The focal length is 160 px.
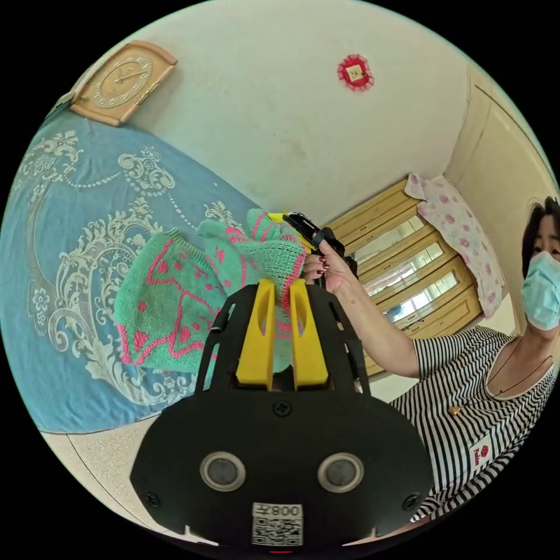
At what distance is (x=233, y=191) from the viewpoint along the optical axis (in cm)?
102.6

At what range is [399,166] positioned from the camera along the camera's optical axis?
4.591 ft

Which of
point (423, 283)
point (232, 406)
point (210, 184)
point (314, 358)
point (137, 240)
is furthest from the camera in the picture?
point (423, 283)

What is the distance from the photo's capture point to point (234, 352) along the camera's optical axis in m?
0.071

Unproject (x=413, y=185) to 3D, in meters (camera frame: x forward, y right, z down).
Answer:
(1.511, 1.756, -1.324)

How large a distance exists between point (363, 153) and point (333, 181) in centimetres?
43.0

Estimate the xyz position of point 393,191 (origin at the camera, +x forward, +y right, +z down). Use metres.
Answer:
(1.687, 1.508, -1.269)

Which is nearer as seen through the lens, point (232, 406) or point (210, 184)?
point (232, 406)

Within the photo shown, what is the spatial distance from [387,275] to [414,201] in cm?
108.5

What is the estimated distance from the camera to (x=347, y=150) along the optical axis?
3.582 feet

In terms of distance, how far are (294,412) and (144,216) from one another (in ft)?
1.929

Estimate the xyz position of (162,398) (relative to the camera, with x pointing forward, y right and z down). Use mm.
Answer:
(221, -233, 220)

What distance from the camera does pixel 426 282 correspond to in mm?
1528

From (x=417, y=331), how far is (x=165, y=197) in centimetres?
252.3

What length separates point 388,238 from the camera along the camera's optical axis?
5.798 feet

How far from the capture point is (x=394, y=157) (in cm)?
125.0

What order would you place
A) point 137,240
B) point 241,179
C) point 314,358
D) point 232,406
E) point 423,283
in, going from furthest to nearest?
1. point 423,283
2. point 241,179
3. point 137,240
4. point 314,358
5. point 232,406

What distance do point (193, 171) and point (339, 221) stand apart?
1891mm

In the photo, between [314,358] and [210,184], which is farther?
[210,184]

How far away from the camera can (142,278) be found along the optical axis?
265 mm

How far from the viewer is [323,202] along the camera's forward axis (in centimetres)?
173.6

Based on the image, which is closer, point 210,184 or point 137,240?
point 137,240

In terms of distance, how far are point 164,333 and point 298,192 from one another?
5.233ft
